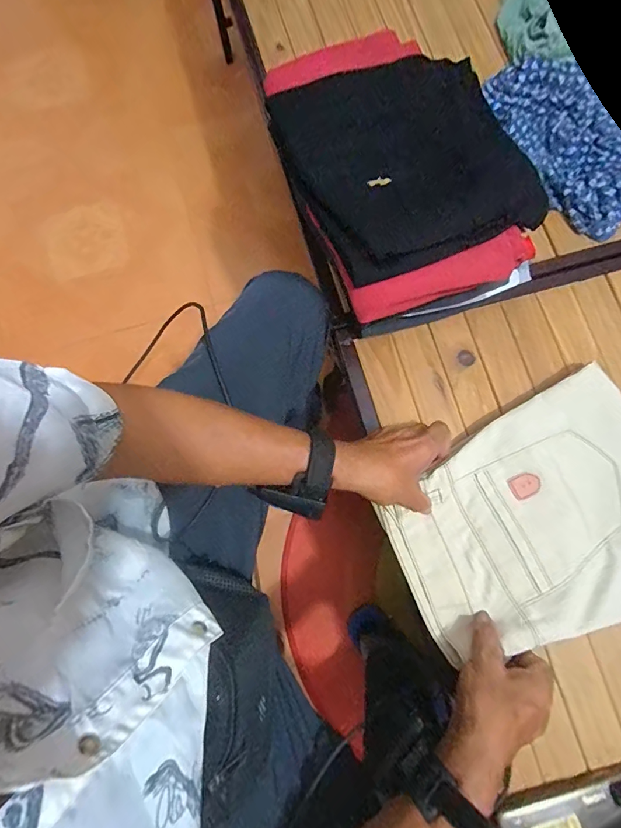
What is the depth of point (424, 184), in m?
0.44
